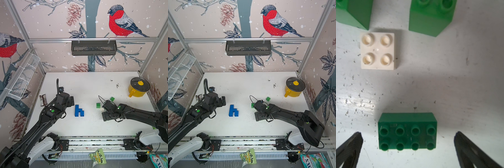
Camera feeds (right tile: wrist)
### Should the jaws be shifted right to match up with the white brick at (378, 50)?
no

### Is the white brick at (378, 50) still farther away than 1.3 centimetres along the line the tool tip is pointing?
yes

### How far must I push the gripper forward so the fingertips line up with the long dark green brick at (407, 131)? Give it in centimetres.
0.6

